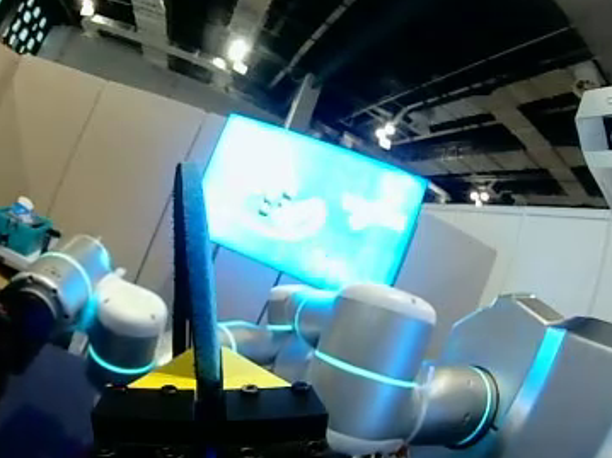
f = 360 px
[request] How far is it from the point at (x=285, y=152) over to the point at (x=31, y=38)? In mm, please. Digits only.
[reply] 6936
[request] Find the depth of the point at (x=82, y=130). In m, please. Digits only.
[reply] 2.017
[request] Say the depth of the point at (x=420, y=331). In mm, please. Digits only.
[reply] 350
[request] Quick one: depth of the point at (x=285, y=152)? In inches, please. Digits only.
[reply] 66.5
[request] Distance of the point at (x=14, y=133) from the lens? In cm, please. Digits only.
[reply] 188.6
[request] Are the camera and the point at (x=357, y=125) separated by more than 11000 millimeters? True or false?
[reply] False
